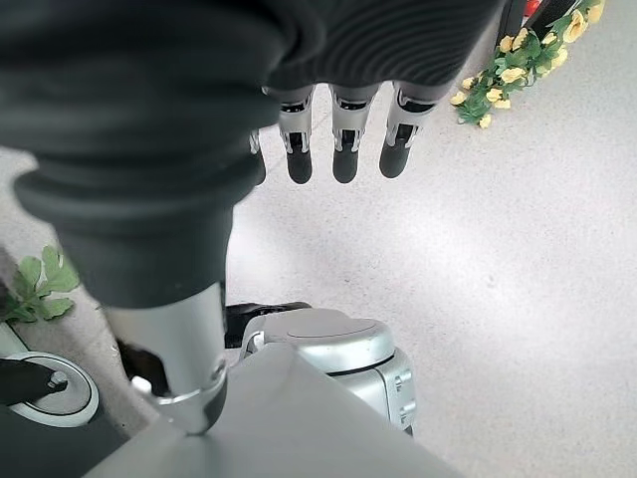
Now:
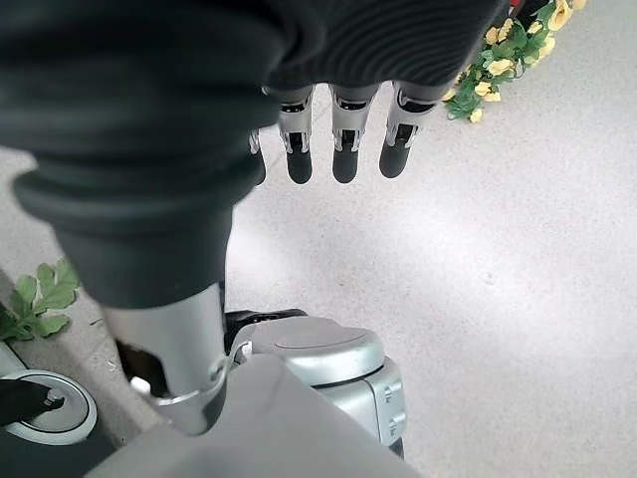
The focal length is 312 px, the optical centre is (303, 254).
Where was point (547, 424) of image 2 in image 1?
[541, 425]
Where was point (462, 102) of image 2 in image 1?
[472, 107]
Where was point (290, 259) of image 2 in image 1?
[296, 253]
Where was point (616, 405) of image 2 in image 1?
[607, 409]
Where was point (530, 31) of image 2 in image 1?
[544, 41]
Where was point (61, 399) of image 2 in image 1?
[64, 382]
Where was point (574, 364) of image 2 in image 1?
[569, 368]
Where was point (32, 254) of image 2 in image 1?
[37, 236]
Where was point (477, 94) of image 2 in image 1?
[488, 100]
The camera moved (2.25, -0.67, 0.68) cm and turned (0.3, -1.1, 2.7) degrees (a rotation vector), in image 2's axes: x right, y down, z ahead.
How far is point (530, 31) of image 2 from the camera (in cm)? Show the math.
Same point in image 1: (544, 41)
Lens distortion: small
Without the rotation = (544, 41) rotated by (-0.3, 1.1, -2.7) degrees = (542, 29)
Shift in x = 542 − 530 = 12 px
Pixels from centre = 542 − 303 = 239 px
Depth = (focal length × move right − pixels from centre × move ahead) ÷ shift = (312 × 2.25 − 239 × 0.68) ÷ 12 = (702 − 162.52) ÷ 12 = 539.48 ÷ 12 = 45.0 cm
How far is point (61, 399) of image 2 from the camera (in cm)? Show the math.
Same point in image 1: (64, 382)
Lens distortion: small
Without the rotation = (64, 382) rotated by (-0.3, 1.1, -2.7) degrees = (79, 393)
Shift in x = 79 − 61 = 18 px
Pixels from centre = 79 − 303 = -224 px
Depth = (focal length × move right − pixels from centre × move ahead) ÷ shift = (312 × 2.25 − (-224) × 0.68) ÷ 18 = (702 − (-152.32)) ÷ 18 = 854.32 ÷ 18 = 47.5 cm
